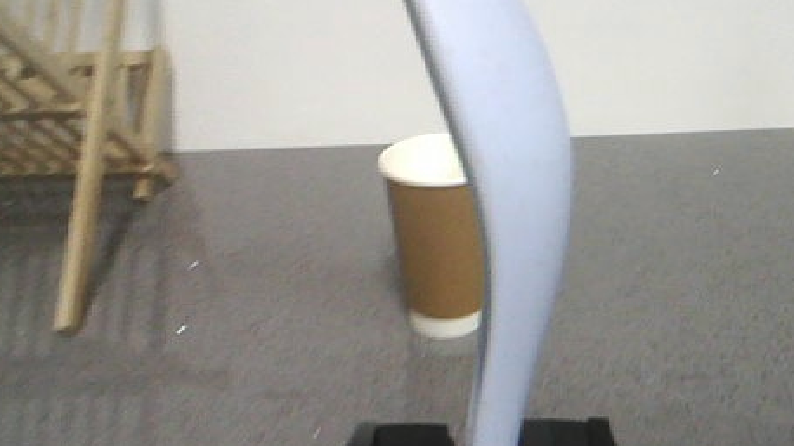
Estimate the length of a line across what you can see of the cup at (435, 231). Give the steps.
Actual span ≈ 14.7 cm
Opposite edges: (416, 136), (456, 335)
Span in the image = sqrt((456 - 416)^2 + (335 - 136)^2) = 203 px
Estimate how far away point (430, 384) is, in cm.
57.9
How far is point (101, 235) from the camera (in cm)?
78.7
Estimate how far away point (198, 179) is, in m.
0.89
